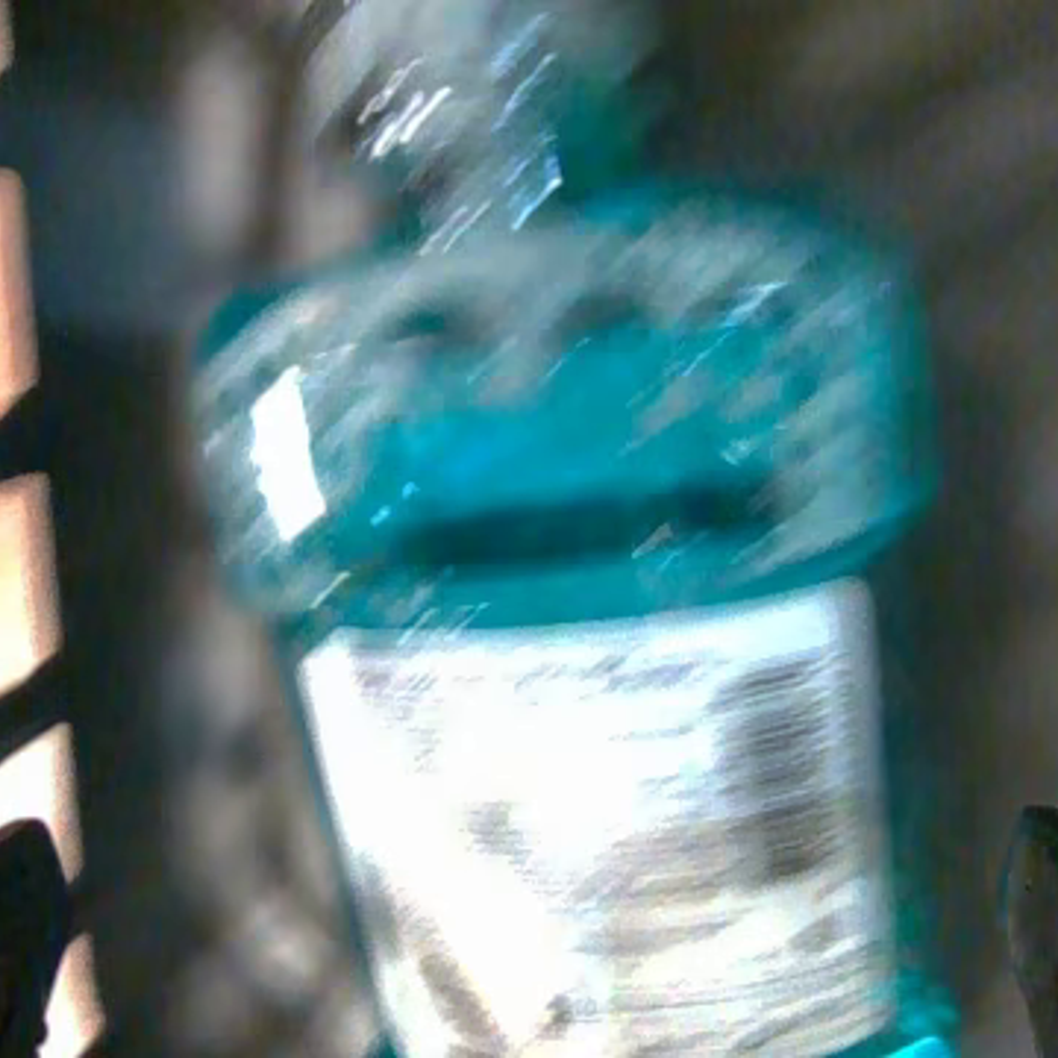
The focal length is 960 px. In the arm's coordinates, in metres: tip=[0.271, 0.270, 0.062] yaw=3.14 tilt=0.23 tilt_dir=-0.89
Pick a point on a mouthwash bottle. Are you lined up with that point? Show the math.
Mouthwash bottle: at (568, 665)
Where the gripper would land: (544, 817)
Error right in the image: about 0.003 m
Error up in the image: about 0.018 m
Image right, in the arm's axes = (cos(yaw), sin(yaw)) = (cos(3.14), sin(3.14)) = (-1.000, 0.002)
Image up, in the arm's axes = (-sin(yaw), cos(yaw)) = (-0.002, -1.000)
Move = error right * image right + error up * image up = 0.003 * (-1.000, 0.002) + 0.018 * (-0.002, -1.000) = (-0.003, -0.018) m
Goal = tip + move = (0.271, 0.270) + (-0.003, -0.018) = (0.268, 0.252) m
Distance to move = sqrt((-0.003)^2 + (-0.018)^2) = 0.018 m
Lined up (within 0.02 m)? 0.018 < 0.02, so yes
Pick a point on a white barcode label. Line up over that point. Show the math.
White barcode label: at (606, 780)
Where the gripper would land: (544, 817)
Error right in the image: about 0.007 m
Error up in the image: about 0.005 m
Image right, in the arm's axes = (cos(yaw), sin(yaw)) = (cos(3.14), sin(3.14)) = (-1.000, 0.002)
Image up, in the arm's axes = (-sin(yaw), cos(yaw)) = (-0.002, -1.000)
Move = error right * image right + error up * image up = 0.007 * (-1.000, 0.002) + 0.005 * (-0.002, -1.000) = (-0.007, -0.005) m
Goal = tip + move = (0.271, 0.270) + (-0.007, -0.005) = (0.264, 0.265) m
Distance to move = sqrt((-0.007)^2 + (-0.005)^2) = 0.009 m
Lined up before the move (within 0.02 m)? 0.009 < 0.02, so yes
